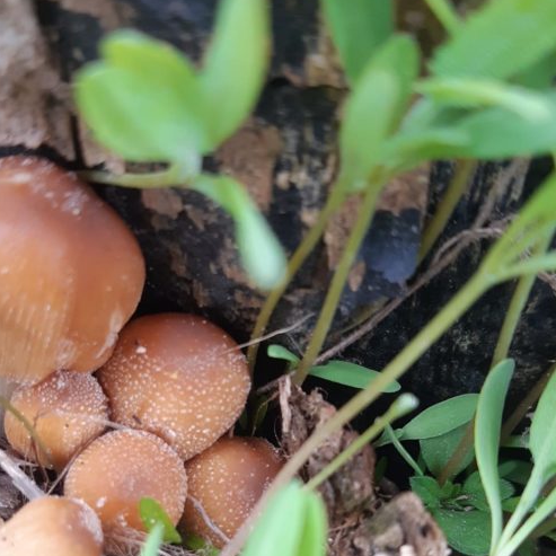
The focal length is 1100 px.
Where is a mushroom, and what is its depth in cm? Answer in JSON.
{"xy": [28, 274], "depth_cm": 12.4}
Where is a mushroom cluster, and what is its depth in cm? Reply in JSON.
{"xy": [86, 384], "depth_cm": 14.1}
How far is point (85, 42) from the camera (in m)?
0.12
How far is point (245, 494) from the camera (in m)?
0.14
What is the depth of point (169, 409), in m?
0.14
